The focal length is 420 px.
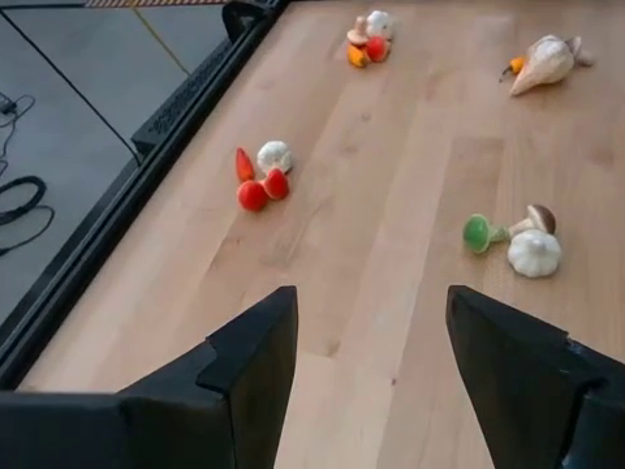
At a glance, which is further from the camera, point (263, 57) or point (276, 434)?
point (263, 57)

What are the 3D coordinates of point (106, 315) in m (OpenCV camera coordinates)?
(-0.185, 0.073, 0.387)

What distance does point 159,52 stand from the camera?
2718 millimetres

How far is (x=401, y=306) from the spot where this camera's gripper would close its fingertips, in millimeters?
226

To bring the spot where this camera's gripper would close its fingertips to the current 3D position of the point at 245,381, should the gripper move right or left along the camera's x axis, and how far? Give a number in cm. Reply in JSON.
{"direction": "left", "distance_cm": 2.6}

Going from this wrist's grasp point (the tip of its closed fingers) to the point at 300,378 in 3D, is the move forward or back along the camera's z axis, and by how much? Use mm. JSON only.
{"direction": "forward", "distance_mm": 201}

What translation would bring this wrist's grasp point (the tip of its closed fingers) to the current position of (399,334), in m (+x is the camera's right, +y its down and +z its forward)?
(0.049, 0.054, 0.204)

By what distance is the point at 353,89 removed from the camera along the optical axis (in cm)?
50.6

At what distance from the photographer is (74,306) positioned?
1.318 ft

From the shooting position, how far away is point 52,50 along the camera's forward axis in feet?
10.137

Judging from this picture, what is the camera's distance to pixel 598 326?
28.1cm

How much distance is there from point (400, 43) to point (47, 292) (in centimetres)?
49.1

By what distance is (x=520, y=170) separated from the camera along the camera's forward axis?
377 millimetres

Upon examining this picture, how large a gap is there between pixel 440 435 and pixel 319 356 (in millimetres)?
100

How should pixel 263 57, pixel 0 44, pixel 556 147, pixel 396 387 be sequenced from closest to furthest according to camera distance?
1. pixel 396 387
2. pixel 556 147
3. pixel 263 57
4. pixel 0 44

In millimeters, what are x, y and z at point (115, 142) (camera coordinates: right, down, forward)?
(-1009, -471, 2214)

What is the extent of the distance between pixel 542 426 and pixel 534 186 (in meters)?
0.346

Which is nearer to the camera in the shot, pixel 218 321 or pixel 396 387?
pixel 396 387

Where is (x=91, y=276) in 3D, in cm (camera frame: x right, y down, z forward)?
(-21.3, 4.1, 41.6)

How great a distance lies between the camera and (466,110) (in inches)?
17.36

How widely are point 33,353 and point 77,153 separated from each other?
2170 millimetres

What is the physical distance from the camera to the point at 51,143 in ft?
7.718

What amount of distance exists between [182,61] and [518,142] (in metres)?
2.570

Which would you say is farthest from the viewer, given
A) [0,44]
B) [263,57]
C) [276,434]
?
[0,44]

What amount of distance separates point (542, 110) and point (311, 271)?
0.287 meters

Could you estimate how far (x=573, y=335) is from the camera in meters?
0.281
